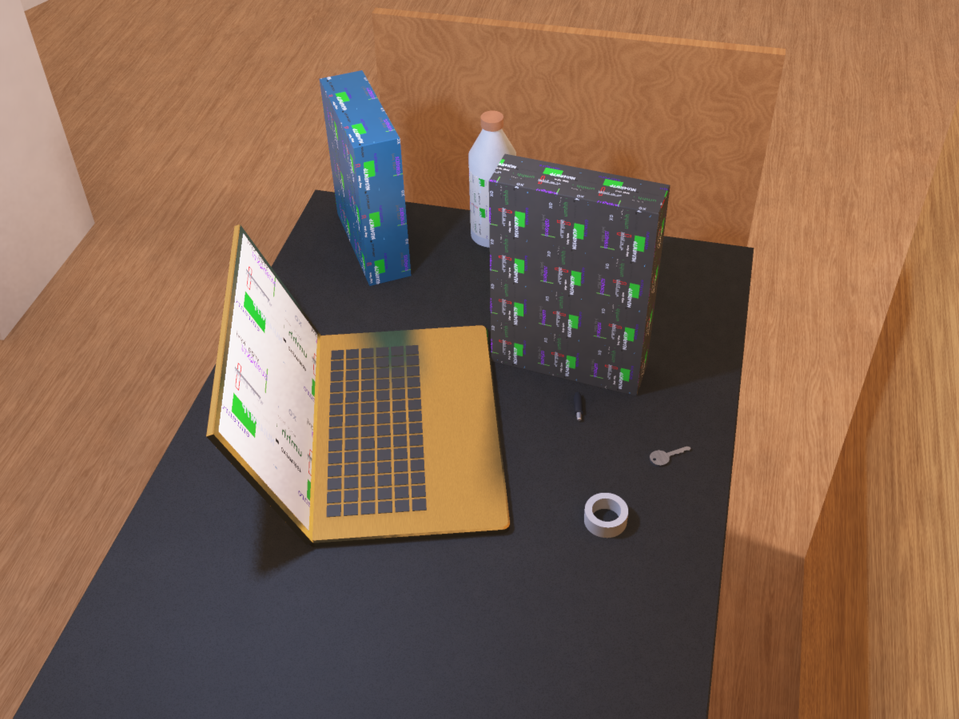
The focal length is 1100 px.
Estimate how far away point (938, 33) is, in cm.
338.1
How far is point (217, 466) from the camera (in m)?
1.28
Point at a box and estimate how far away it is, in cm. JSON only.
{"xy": [367, 176], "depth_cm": 137.8}
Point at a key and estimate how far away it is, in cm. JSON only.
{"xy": [665, 457], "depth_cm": 127.5}
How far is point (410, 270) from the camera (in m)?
1.51
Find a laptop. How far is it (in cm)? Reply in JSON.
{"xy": [355, 419], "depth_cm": 131.2}
